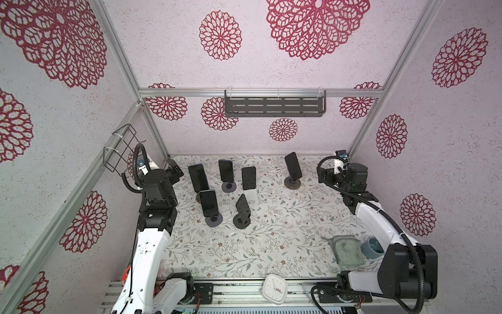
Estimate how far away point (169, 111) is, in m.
1.04
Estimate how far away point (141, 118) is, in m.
1.03
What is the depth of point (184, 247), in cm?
87.2
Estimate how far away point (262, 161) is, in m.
1.21
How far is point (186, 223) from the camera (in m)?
0.95
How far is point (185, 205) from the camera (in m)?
1.02
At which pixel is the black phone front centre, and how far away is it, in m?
(243, 207), 0.875 m
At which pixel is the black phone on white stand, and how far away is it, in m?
(248, 172), 0.960 m
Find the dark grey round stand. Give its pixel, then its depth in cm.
(241, 221), 88.6 cm
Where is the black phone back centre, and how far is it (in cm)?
(227, 172), 99.6 cm
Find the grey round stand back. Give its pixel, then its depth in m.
(228, 187), 1.084 m
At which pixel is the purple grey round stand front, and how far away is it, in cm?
(212, 221), 95.2 cm
